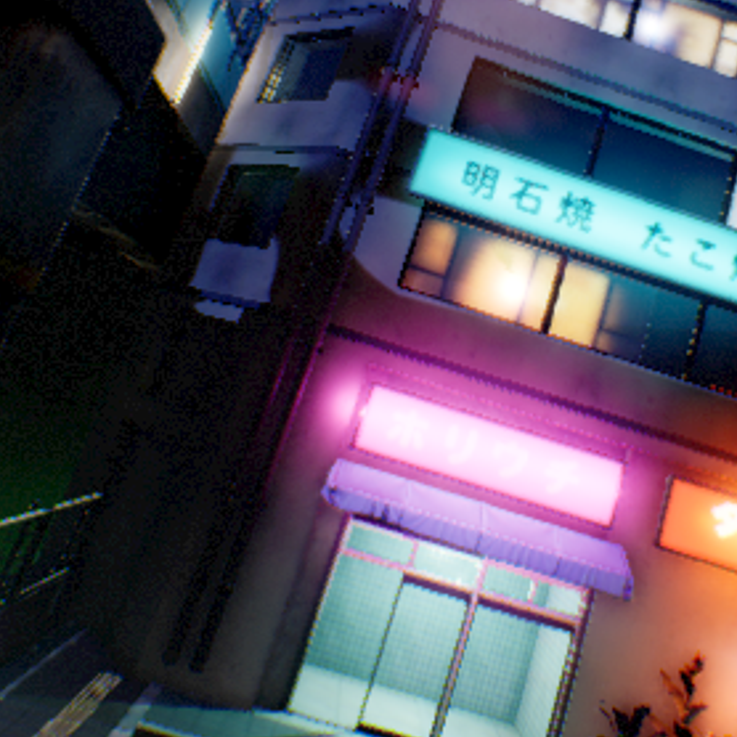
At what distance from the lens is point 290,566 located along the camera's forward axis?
1463cm

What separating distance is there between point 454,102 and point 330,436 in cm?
628

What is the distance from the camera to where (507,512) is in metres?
14.8

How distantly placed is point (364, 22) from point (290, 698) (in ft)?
38.0

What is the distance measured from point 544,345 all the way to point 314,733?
6.81 meters

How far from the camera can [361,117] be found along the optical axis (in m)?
15.0

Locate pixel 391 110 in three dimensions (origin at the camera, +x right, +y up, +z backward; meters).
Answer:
(0.39, 4.71, -15.01)

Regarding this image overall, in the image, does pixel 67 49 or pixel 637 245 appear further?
pixel 637 245

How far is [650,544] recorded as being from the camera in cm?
1493

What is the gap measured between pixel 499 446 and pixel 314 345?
3567mm

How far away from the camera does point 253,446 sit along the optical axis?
1436 centimetres

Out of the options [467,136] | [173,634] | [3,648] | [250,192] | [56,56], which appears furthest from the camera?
[250,192]

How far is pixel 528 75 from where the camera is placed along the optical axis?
49.6ft

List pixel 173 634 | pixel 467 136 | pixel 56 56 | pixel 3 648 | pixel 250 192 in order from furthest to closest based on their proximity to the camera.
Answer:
pixel 250 192 → pixel 467 136 → pixel 173 634 → pixel 3 648 → pixel 56 56

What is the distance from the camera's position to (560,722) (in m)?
14.9

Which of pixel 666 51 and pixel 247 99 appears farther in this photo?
pixel 247 99

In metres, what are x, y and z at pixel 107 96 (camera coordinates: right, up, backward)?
(-3.81, 4.04, -12.63)

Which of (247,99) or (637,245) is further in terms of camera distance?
(247,99)

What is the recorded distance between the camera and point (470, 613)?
14973mm

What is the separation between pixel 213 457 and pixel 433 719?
6244mm

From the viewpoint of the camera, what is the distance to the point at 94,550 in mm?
16626

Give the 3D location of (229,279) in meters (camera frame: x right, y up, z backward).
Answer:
(-2.46, 1.70, -15.93)

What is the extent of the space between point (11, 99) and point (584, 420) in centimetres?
995
